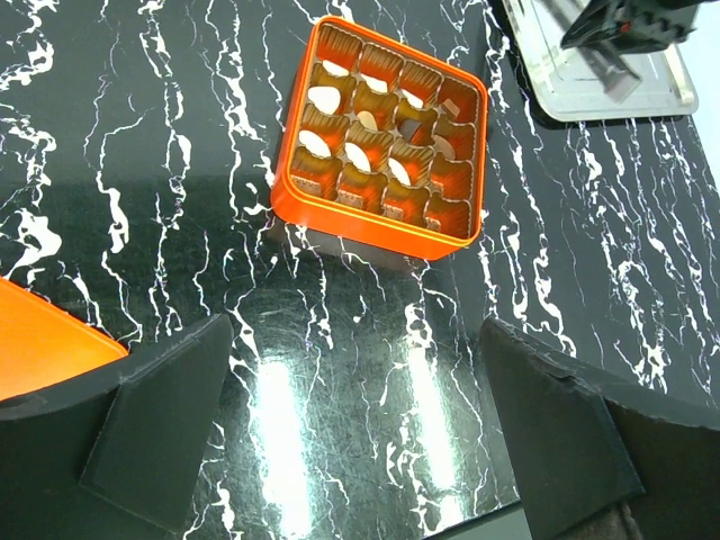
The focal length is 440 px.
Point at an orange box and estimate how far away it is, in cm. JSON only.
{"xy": [388, 120], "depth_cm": 43.4}
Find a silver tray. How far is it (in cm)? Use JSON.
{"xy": [578, 83], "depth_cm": 59.3}
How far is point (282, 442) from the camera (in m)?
0.351
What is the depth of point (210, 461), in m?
0.328
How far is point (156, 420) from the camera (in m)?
0.093
